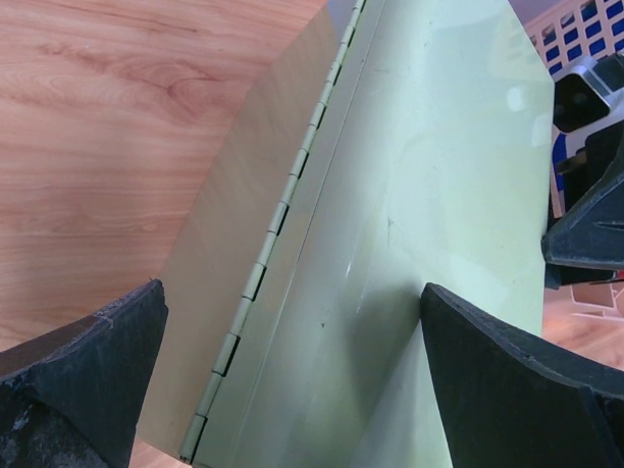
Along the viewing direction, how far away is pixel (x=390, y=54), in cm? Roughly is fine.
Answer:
17
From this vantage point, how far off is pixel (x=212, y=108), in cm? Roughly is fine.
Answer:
35
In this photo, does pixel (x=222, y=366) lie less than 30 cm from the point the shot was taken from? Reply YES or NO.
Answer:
YES
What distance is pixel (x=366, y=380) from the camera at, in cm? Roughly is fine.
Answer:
13
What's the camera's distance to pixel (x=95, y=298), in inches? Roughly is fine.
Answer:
11
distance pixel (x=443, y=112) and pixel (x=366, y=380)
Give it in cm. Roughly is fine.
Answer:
11
